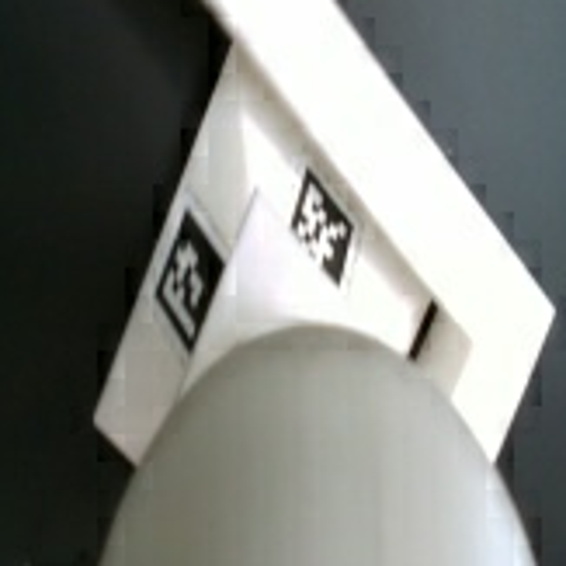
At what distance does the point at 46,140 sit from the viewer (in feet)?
0.613

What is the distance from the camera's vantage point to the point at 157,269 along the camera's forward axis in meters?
0.193

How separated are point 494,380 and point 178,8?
12.9 cm

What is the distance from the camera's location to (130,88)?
189 millimetres

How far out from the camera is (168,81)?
0.625 ft

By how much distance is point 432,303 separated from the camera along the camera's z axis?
0.208 metres

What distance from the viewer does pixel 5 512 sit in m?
0.198

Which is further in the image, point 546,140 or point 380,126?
point 546,140

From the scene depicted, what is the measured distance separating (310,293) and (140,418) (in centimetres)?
8.1

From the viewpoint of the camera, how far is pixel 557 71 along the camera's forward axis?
207 millimetres

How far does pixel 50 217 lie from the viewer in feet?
0.622

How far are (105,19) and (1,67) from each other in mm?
35

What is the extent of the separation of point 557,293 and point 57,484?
0.637 feet

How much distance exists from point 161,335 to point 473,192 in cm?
11.9

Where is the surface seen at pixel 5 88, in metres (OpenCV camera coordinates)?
(-0.093, -0.037, 0.183)

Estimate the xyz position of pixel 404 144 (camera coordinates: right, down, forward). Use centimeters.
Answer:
(3.8, -2.5, 17.6)

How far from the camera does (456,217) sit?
0.592 ft

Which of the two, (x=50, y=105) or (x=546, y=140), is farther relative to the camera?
(x=546, y=140)

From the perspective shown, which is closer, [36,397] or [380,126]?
[380,126]

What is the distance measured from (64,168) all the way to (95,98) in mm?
17

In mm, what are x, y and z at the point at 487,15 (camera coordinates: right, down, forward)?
(73, -54, 201)
